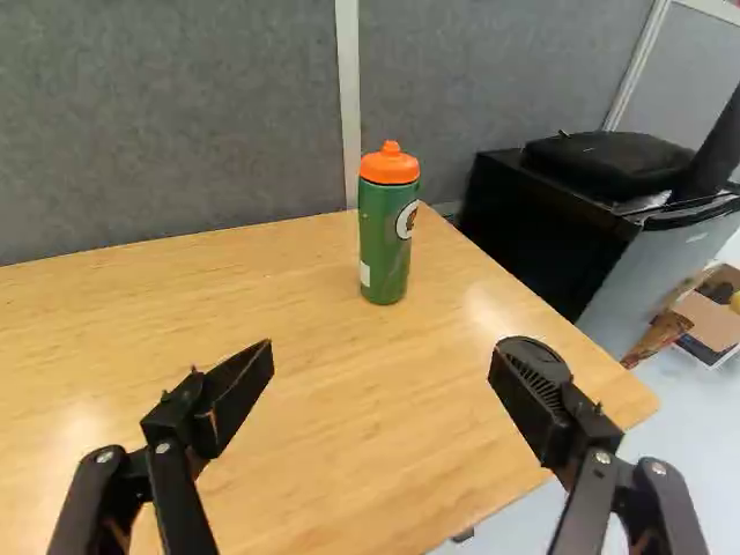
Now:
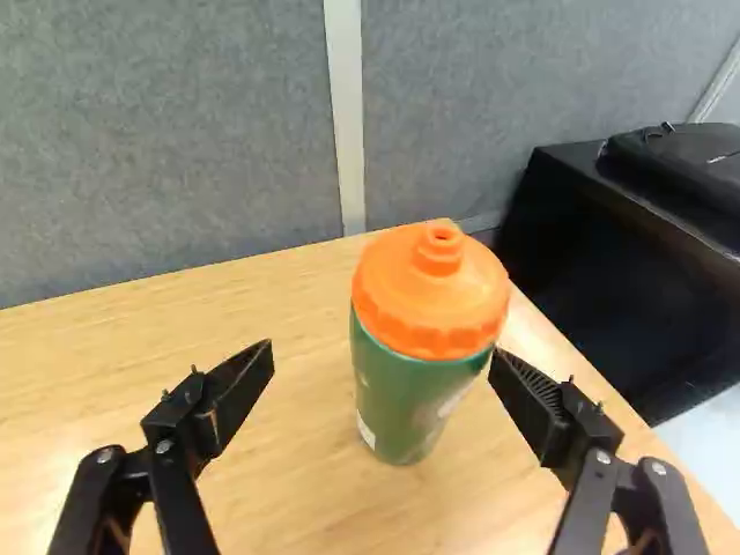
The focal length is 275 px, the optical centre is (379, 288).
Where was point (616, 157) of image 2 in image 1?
[532, 154]
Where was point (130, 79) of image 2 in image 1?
[225, 95]
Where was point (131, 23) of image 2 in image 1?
[231, 64]
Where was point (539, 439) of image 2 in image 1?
on the gripper
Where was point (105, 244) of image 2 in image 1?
[187, 202]
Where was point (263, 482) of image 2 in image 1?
[304, 309]
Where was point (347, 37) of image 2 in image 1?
[351, 78]
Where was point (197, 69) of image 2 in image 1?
[263, 92]
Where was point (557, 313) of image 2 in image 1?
hidden
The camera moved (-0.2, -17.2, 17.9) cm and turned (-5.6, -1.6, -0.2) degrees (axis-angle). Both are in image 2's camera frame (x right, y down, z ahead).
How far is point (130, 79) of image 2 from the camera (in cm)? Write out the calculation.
In image 1: (225, 95)
Lens distortion: too large to triangulate
Estimated depth ≈ 27.4 cm
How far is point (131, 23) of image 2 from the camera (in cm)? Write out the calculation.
In image 1: (231, 64)
Lens distortion: too large to triangulate
Estimated depth ≈ 24.8 cm
